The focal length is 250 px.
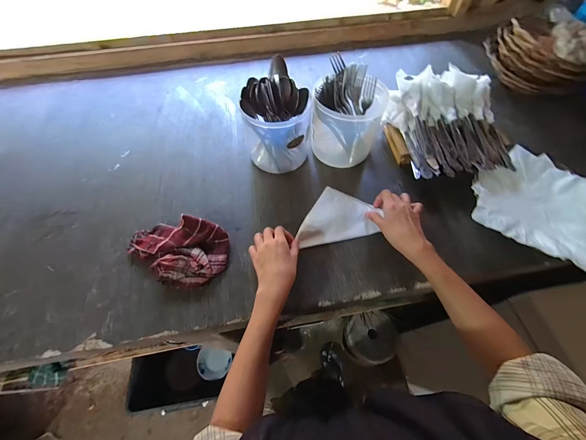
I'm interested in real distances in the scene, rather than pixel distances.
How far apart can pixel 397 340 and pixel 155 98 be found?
51.74 inches

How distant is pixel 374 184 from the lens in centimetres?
53.7

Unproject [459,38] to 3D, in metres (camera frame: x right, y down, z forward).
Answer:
(0.529, -0.574, 0.782)

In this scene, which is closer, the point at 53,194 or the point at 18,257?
the point at 18,257

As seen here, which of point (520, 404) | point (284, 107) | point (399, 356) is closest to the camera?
point (520, 404)

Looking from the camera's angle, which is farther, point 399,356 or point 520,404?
point 399,356

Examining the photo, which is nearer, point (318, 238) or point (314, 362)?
point (318, 238)

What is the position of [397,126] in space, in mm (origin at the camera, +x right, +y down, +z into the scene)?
(235, -212, 557)

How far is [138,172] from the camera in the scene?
1.847 ft

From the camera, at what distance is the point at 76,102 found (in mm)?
690

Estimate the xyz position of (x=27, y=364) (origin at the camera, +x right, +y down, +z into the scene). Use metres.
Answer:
(-0.419, 0.228, 0.389)

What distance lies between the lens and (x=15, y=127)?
25.23 inches

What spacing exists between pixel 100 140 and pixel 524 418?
89.8 centimetres

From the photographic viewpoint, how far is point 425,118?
0.537 meters

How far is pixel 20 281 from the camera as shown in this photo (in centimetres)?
43.7

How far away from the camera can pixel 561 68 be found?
0.579m

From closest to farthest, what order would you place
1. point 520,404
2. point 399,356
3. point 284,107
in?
1. point 520,404
2. point 284,107
3. point 399,356

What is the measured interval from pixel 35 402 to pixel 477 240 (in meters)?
1.888

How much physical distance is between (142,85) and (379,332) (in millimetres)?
1301

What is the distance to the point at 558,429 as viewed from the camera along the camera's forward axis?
0.741 ft

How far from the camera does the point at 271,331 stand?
0.339m

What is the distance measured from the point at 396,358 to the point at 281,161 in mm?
1153

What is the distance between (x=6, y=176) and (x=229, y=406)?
27.40 inches
